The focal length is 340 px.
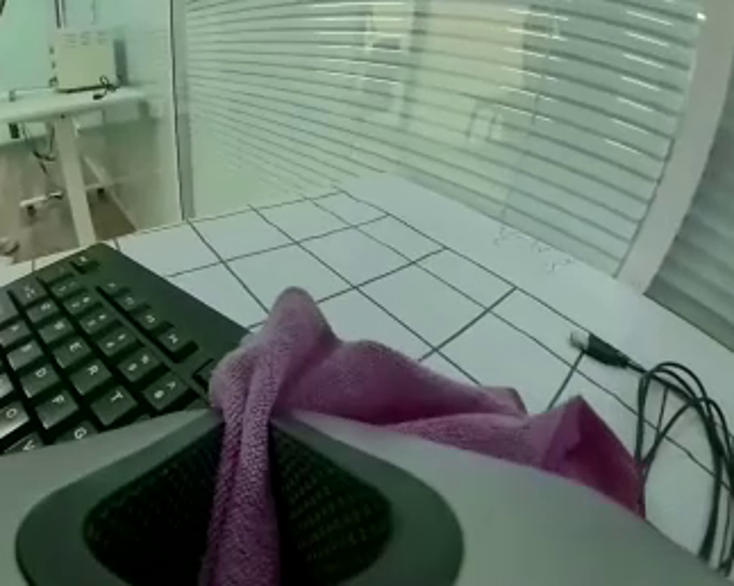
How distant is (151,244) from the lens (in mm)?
231

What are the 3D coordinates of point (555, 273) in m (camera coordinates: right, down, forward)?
(0.180, -0.014, 0.334)

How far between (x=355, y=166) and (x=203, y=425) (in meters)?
0.521

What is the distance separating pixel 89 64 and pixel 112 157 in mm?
621

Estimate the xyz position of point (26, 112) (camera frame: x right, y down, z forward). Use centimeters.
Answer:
(-107.2, -58.4, 64.6)

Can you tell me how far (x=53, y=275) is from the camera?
14.5 cm

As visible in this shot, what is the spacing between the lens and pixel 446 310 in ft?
0.828

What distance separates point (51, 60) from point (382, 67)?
1.433 metres

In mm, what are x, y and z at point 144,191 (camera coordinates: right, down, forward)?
(-952, -435, 1232)

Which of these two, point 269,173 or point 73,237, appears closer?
point 269,173

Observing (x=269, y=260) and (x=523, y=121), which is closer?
(x=269, y=260)

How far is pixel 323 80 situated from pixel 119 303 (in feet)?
1.717

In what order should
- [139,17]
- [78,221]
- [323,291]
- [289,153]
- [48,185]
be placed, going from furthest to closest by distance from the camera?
[48,185] → [78,221] → [139,17] → [289,153] → [323,291]

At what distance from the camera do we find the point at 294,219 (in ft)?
1.036

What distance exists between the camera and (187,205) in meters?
1.025

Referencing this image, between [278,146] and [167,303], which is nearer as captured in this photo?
[167,303]

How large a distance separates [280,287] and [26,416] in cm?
16.8

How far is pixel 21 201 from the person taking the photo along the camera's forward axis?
1.418 meters

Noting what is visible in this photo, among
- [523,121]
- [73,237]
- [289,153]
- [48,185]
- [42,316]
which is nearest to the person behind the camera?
[42,316]

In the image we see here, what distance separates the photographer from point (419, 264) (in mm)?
294

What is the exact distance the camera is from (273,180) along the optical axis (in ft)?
2.278

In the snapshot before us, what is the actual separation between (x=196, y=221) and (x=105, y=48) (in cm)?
145.2

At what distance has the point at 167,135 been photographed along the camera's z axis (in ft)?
2.961
